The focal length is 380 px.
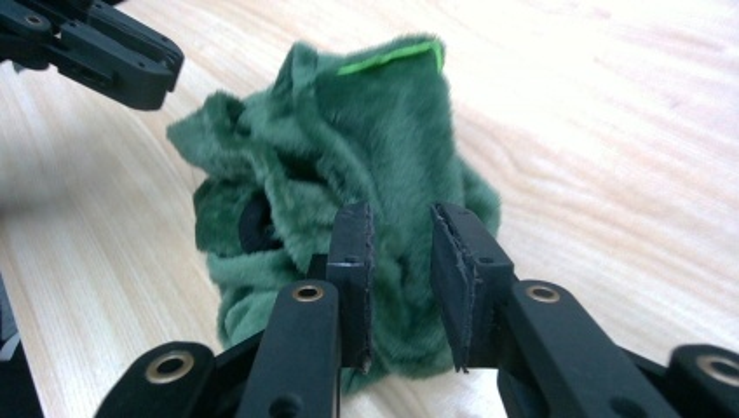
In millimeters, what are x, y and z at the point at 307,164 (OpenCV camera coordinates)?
(-23, -16, 142)

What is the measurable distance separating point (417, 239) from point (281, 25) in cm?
28.9

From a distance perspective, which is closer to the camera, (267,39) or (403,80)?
(403,80)

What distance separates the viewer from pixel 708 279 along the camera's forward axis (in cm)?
16.1

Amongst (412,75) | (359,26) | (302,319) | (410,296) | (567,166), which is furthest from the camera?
(359,26)

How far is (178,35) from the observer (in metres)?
0.35

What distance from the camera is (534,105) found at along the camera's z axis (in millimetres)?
234

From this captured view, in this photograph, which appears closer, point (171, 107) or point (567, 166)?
point (567, 166)

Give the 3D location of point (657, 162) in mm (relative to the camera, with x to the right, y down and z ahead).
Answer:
(152, -24, 197)

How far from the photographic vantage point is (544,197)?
0.643ft

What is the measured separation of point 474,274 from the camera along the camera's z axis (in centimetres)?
7.3

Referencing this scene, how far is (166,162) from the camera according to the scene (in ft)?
0.84

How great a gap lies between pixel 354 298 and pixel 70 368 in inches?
7.40

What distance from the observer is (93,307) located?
20.0 cm

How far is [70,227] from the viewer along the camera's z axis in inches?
9.27

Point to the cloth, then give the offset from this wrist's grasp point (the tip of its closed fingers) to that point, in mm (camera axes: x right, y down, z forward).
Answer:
(349,148), offset (-16, -30, 37)

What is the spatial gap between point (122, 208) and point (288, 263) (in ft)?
0.53

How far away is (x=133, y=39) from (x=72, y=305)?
0.14 meters
